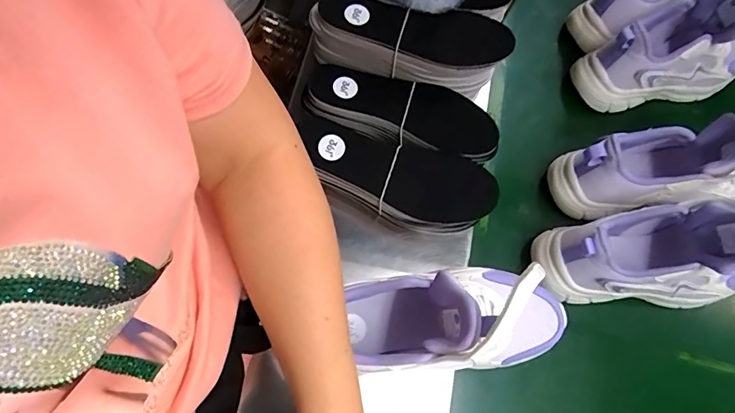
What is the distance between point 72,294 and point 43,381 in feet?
0.122

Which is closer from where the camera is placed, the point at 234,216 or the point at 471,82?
the point at 234,216

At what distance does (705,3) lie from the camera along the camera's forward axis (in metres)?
0.540

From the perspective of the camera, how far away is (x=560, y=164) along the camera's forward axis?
0.527m

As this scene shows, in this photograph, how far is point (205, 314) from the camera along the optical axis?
26.4cm

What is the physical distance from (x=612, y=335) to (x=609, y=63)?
1.057 ft

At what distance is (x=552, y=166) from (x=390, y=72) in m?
0.222

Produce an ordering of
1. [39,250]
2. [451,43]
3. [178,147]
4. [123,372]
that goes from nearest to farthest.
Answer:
[39,250] → [178,147] → [123,372] → [451,43]

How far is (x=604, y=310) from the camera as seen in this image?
1.664 feet

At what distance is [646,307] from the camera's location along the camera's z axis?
20.37 inches

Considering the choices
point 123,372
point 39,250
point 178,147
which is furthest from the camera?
point 123,372

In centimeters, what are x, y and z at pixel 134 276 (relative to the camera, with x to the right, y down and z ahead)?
(-9.8, 2.9, 17.7)

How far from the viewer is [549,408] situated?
0.462 m

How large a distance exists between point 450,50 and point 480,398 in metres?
0.362

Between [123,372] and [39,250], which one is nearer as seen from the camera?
[39,250]

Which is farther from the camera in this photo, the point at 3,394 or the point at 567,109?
the point at 567,109

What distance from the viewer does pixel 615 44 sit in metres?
0.533

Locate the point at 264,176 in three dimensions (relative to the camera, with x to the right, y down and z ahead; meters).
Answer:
(-0.062, -0.018, 0.257)

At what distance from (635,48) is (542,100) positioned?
111 millimetres

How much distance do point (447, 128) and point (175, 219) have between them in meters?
0.340

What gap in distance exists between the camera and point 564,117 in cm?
59.0

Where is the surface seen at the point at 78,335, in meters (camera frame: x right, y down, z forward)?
(-0.115, 0.051, 0.166)

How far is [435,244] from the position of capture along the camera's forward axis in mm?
489
